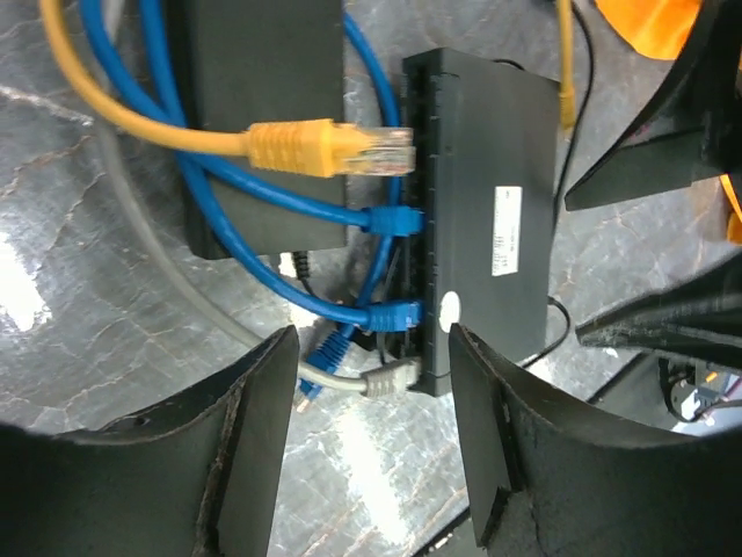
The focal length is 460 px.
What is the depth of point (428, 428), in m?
0.285
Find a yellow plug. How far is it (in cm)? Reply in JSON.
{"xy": [348, 150], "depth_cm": 11.7}
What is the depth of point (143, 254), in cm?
18.0
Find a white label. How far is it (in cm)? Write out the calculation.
Position in the image: (507, 229)
Opposite edges: (505, 274), (508, 185)
Size in the image = sqrt((508 - 505)^2 + (274 - 185)^2) = 89 px
Real size ≈ 4.7 cm
Distance = focal length * real size / size in the image = 460 * 4.7 / 89 = 24.3 cm
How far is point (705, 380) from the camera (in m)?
0.477
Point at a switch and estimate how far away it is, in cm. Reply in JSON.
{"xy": [487, 174], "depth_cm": 22.2}
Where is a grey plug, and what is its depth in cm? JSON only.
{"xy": [390, 378], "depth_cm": 20.8}
